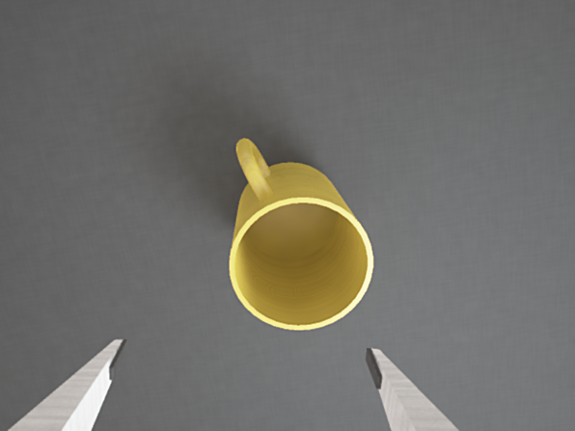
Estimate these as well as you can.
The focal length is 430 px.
lateral offset of the mug at <295, 246> from the gripper fingers?
Answer: Right 0.035 m.
How big is the gap between the gripper tips and point <177, 240>?
Answer: 0.240 m.
Before approaching point <214, 428>, how far must I move horizontally and vertically to be lined up?
Answer: Left 0.042 m; down 0.248 m.
How far is point <201, 347> from the end of the gripper fingers?
Answer: 0.278 m.
